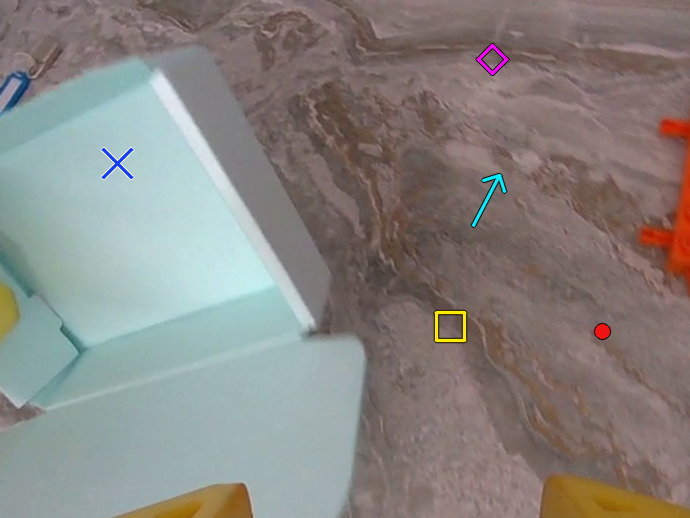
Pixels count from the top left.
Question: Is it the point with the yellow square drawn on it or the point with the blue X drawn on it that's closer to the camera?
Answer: the point with the blue X drawn on it

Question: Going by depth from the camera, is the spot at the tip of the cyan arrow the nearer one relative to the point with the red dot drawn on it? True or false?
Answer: false

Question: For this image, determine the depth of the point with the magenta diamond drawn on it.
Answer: 35.2cm

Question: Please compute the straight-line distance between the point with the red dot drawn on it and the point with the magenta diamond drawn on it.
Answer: 18.0cm

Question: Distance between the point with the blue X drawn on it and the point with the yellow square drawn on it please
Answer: 17.6cm

